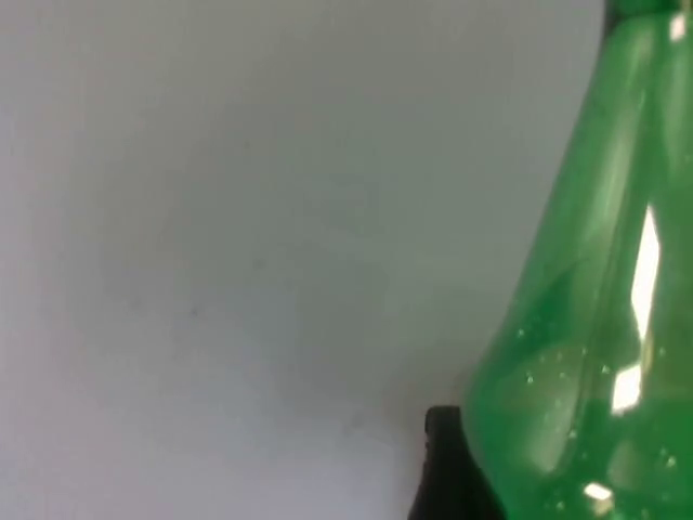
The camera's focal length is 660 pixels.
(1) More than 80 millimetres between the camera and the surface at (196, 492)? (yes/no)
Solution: Yes
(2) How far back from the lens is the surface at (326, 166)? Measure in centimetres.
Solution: Somewhere near 11.9 centimetres.
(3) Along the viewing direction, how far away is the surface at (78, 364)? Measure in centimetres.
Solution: 12.5 centimetres, roughly.
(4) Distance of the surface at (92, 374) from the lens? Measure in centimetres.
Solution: It's about 12.5 centimetres away.
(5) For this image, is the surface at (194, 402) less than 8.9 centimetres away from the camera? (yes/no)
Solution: No
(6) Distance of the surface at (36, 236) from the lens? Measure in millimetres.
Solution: The camera is 118 millimetres from the surface at (36, 236).
